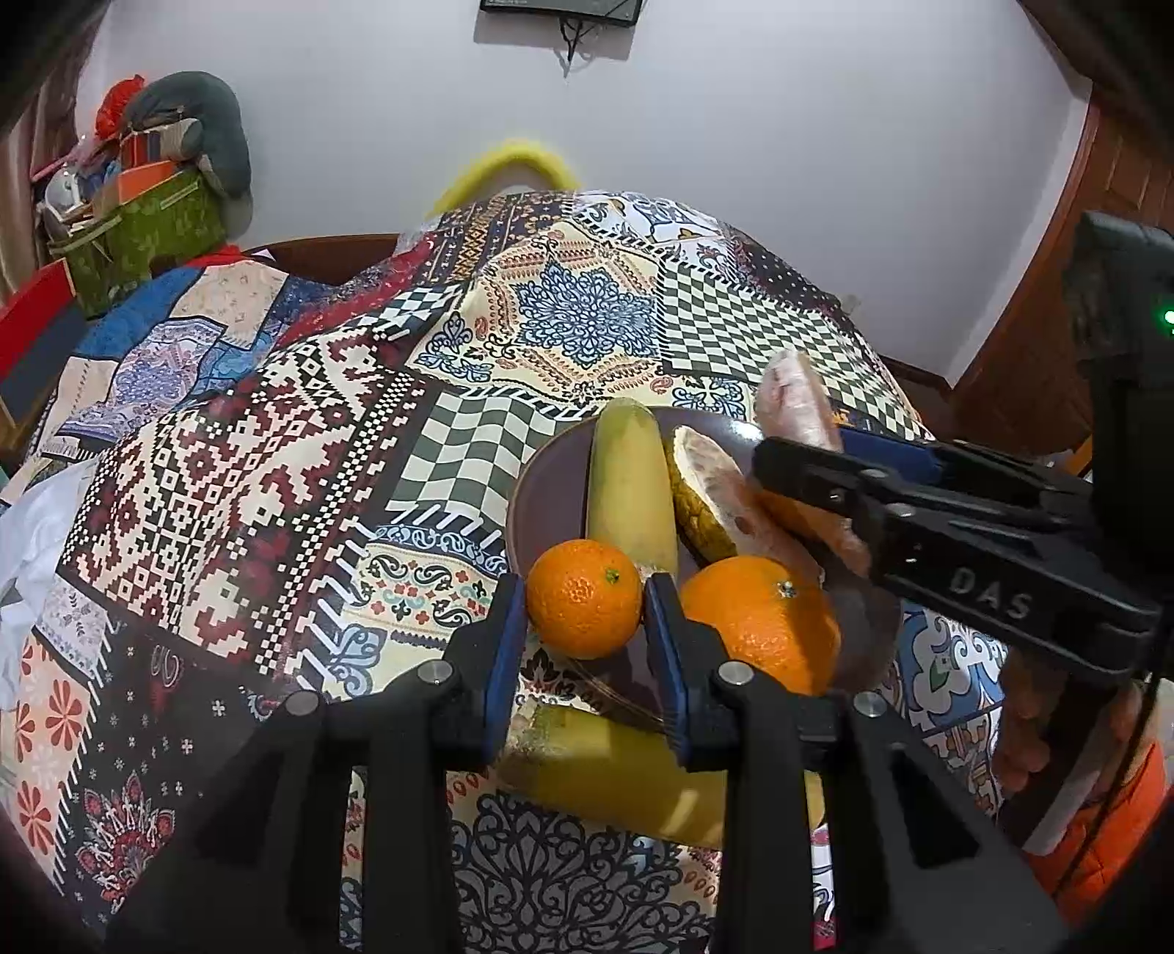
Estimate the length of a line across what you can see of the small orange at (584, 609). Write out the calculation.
Actual size: about 3.2 cm
Opposite edges: (584, 539), (584, 660)
Size in the image = 660 - 539 = 121 px
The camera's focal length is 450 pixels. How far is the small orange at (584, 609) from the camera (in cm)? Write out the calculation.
Distance from the camera = focal length * actual size / size in the image = 450 * 3.2 / 121 = 11.9 cm
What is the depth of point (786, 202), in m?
1.16
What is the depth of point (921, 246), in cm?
122.8
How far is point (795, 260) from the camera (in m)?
1.34
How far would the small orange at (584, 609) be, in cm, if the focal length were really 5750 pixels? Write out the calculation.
Distance from the camera = focal length * actual size / size in the image = 5750 * 3.2 / 121 = 152.1 cm
